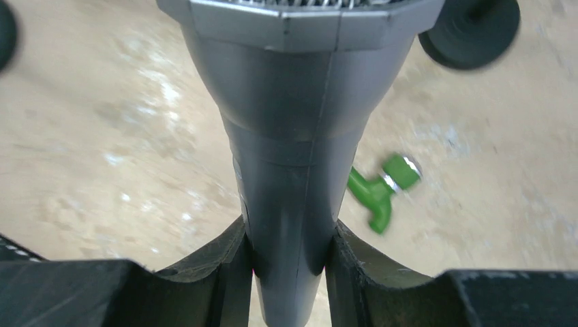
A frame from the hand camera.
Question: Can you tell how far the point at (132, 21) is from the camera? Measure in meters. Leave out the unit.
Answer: 0.346

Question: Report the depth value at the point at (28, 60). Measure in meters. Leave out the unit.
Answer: 0.348

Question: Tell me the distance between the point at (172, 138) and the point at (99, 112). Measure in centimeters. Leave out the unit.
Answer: 9.3

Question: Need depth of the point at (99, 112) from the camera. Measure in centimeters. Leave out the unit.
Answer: 34.5

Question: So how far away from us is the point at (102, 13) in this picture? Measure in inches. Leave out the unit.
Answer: 13.7

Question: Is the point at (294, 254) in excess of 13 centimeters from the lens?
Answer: no

